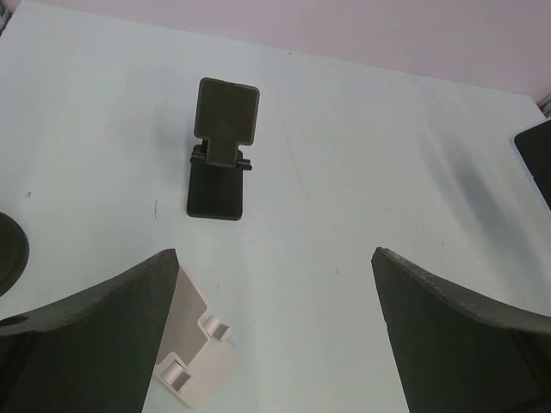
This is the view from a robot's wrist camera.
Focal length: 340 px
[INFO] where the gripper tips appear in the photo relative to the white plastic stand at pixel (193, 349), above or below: above
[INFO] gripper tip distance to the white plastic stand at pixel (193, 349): 186 millimeters
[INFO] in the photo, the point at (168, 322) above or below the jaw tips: below
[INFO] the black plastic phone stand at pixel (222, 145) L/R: left
